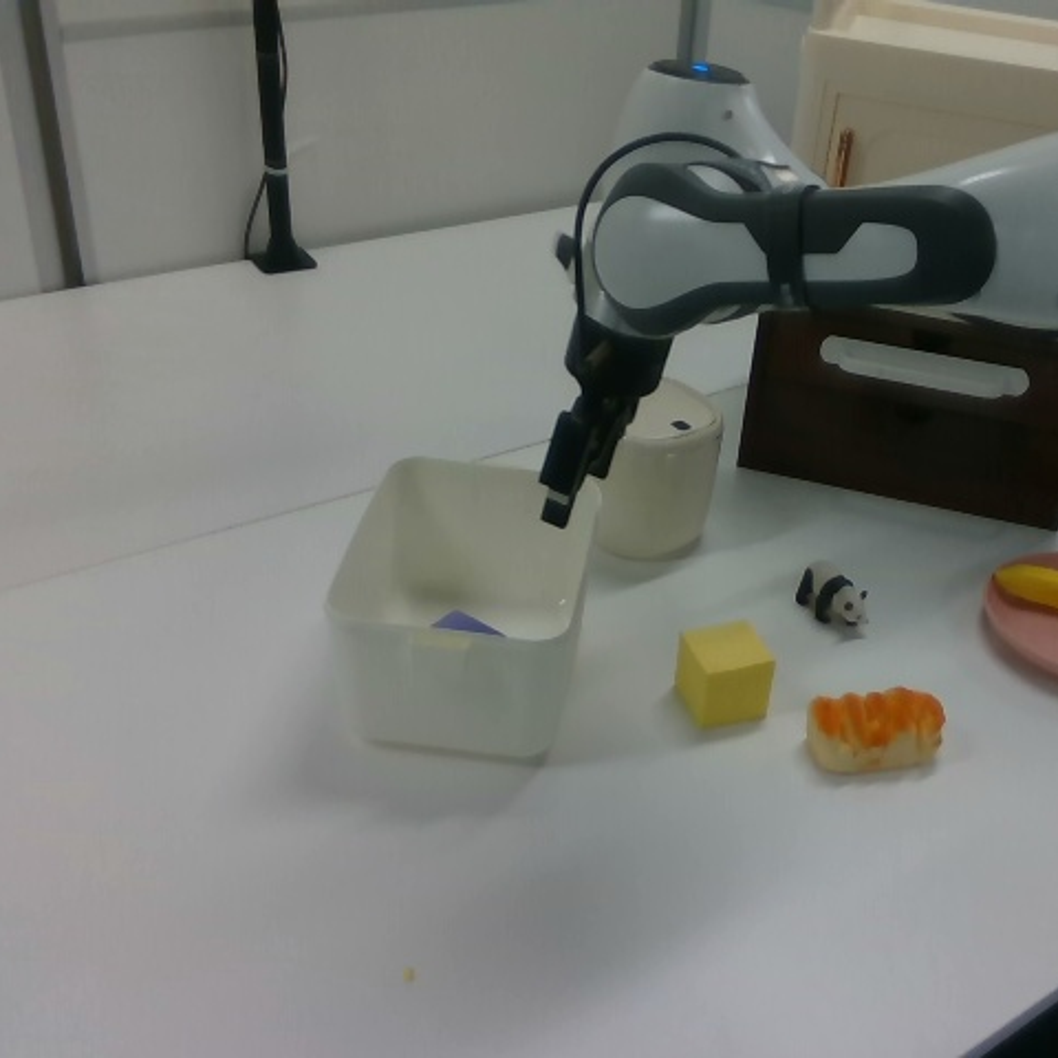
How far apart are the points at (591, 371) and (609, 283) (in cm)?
16.9
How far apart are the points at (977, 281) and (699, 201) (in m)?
0.168
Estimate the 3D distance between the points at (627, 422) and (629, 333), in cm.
11.1
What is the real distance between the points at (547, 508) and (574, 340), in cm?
12.9
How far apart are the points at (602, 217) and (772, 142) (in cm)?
13.8
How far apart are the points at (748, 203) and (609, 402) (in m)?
0.270
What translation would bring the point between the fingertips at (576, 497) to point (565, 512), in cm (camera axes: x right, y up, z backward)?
-0.6, -1.3, 5.0
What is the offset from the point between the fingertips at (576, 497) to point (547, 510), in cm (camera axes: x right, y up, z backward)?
-1.9, -1.1, 5.4
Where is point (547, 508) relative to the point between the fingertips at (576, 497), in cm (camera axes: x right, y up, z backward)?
-1.9, -1.0, 5.5
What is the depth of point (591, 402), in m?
0.983
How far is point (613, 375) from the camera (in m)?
0.968
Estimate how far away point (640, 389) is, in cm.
98.1
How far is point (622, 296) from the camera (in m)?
0.805
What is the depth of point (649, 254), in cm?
78.2
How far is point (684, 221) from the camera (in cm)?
77.0
